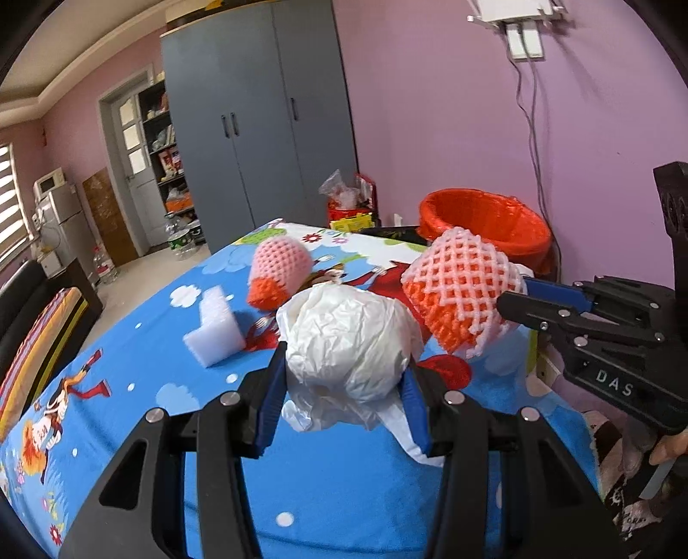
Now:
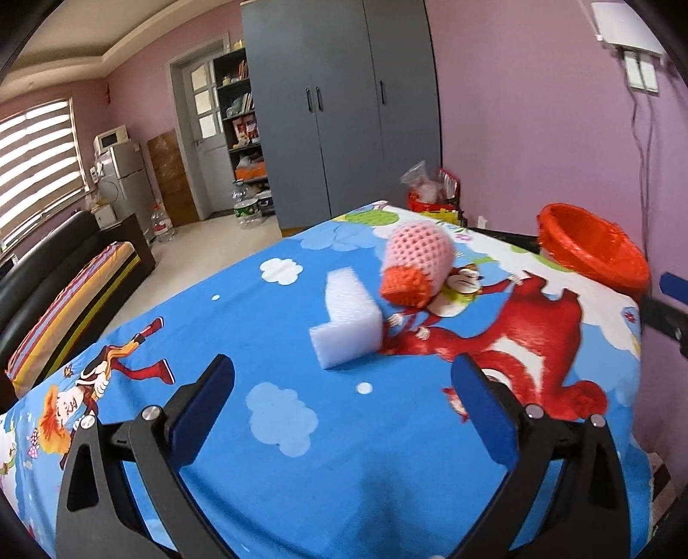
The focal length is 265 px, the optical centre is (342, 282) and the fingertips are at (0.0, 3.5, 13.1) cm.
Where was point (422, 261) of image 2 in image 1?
[273, 271]
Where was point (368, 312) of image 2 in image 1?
[223, 318]
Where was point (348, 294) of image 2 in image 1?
[213, 306]
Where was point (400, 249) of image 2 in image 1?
[259, 263]
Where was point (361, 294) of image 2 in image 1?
[222, 305]
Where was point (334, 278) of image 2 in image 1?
[206, 295]
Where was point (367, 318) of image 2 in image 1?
[222, 322]
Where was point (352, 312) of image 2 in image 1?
[212, 319]
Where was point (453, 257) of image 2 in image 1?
[310, 261]
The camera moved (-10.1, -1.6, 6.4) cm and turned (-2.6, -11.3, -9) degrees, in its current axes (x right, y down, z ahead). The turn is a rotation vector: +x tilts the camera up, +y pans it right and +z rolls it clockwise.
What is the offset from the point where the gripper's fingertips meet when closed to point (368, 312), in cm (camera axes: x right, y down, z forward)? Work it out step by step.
Match in image 1: (223, 318)
Lens distortion: too large to triangulate
Depth ≈ 22.3 cm
Right of the camera = (x − centre x) × depth ÷ focal length = (368 − 342) × 22.3 ÷ 265 = 2.2 cm
Down from the camera = (y − centre y) × depth ÷ focal length = (312 − 282) × 22.3 ÷ 265 = 2.5 cm
From the fingertips = (right, down, depth) − fingertips = (2.2, 2.5, 22.3) − (0.0, 3.5, 13.1) = (2.2, -1.0, 9.2) cm
Between the fingers? no
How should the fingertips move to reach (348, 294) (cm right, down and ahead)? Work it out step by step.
Match in image 1: (213, 306)
Lens distortion: too large to triangulate
Depth ≈ 24.5 cm
Right of the camera = (x − centre x) × depth ÷ focal length = (348 − 342) × 24.5 ÷ 265 = 0.6 cm
Down from the camera = (y − centre y) × depth ÷ focal length = (294 − 282) × 24.5 ÷ 265 = 1.1 cm
From the fingertips = (right, down, depth) − fingertips = (0.6, 1.1, 24.5) − (0.0, 3.5, 13.1) = (0.6, -2.4, 11.4) cm
Between the fingers? no
